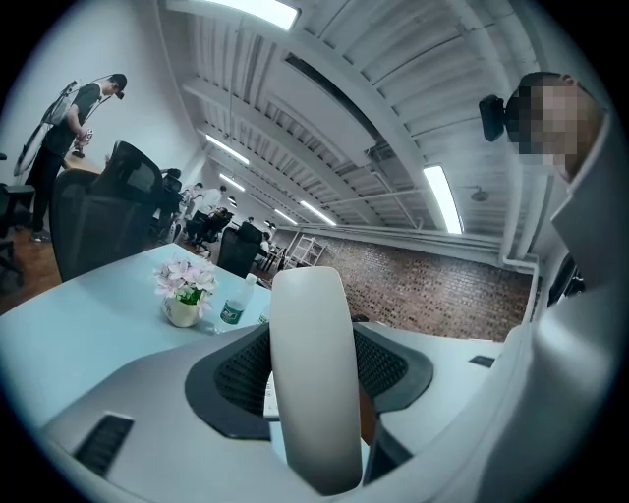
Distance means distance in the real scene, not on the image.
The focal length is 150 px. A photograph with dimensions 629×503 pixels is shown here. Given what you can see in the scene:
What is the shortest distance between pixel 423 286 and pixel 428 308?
477 millimetres

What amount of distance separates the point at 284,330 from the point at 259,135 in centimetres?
413.4

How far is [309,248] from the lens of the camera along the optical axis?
5.654m

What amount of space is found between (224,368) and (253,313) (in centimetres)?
71.6

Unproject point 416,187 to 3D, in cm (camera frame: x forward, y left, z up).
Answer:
(179.6, -146.2, 89.7)

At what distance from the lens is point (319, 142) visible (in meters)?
2.436

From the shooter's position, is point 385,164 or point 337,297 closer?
point 337,297

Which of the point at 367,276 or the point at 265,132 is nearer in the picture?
the point at 265,132

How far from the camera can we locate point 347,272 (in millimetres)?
4409

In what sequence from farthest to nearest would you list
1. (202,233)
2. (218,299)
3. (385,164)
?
(202,233), (385,164), (218,299)

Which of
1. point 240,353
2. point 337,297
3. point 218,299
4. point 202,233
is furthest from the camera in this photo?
point 202,233

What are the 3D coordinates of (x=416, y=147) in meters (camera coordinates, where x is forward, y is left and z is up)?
(1.451, -1.297, 1.298)

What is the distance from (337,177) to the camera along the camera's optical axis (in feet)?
10.366

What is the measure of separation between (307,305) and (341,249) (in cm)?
521.8

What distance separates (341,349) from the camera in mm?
81

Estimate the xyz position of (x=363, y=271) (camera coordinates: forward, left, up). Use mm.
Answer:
(3992, -1359, -619)

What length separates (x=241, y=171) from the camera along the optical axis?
4.695m

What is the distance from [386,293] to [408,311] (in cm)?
66.7

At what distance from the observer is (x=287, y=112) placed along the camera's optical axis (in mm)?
1565

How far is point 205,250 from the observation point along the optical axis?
3355 millimetres

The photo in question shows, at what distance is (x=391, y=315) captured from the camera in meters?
2.788

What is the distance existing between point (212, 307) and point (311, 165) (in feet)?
10.250

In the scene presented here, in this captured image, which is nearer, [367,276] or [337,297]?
[337,297]
